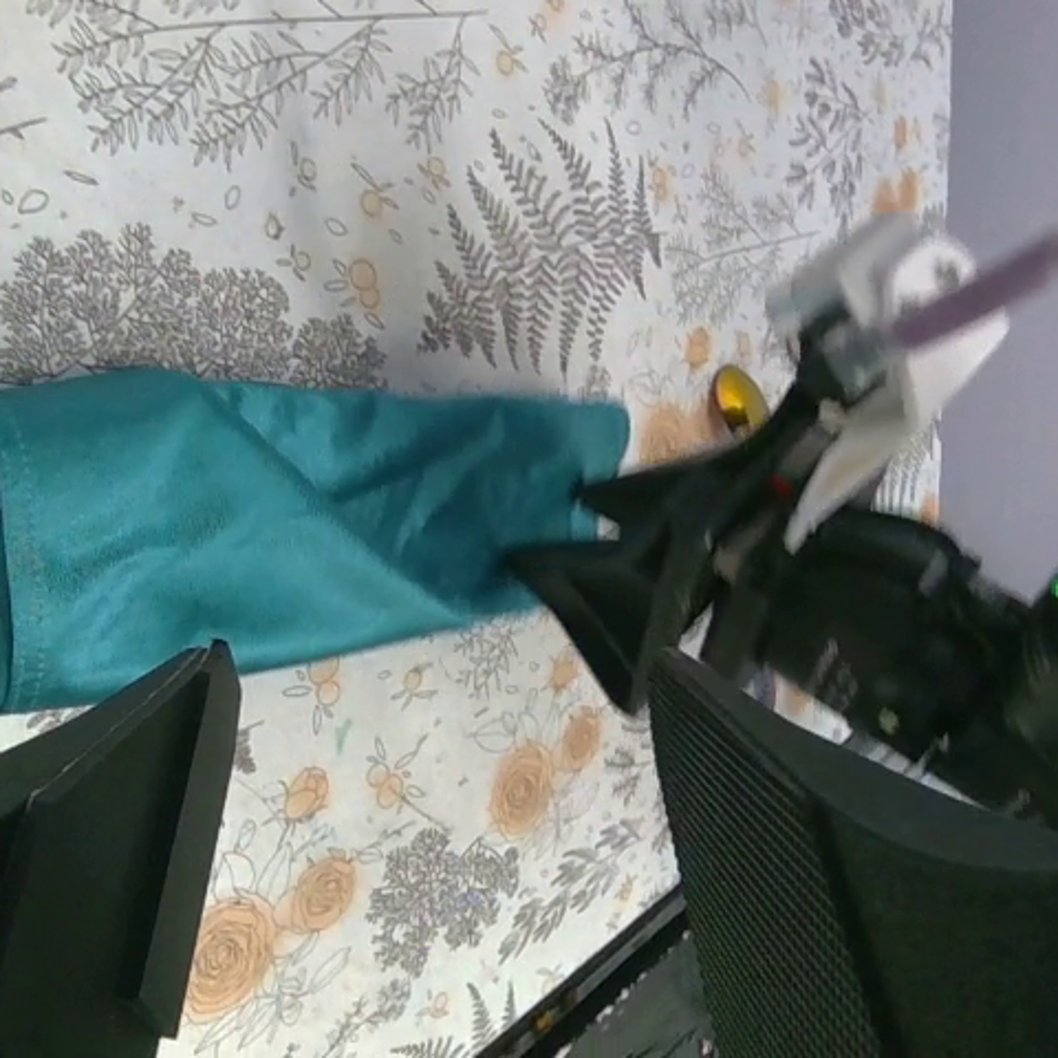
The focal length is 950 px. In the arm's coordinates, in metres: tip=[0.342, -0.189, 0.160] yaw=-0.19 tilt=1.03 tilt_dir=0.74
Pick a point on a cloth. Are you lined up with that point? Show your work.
Cloth: at (162, 512)
Where the gripper would land, going straight down: (100, 574)
Gap right in the picture ~ 0.017 m
Gap up in the picture ~ 0.014 m
Picture right, in the arm's axes = (cos(yaw), sin(yaw)) = (cos(-0.19), sin(-0.19)) = (0.982, -0.189)
Picture up, in the arm's axes = (-sin(yaw), cos(yaw)) = (0.189, 0.982)
Move = gap right * picture right + gap up * picture up = 0.017 * (0.982, -0.189) + 0.014 * (0.189, 0.982) = (0.019, 0.011) m
New position = tip + move = (0.342, -0.189) + (0.019, 0.011) = (0.361, -0.178) m
Length of the move = sqrt(0.019**2 + 0.011**2) = 0.022 m
Lined up (within 0.02 m)? 0.022 >= 0.02, so no
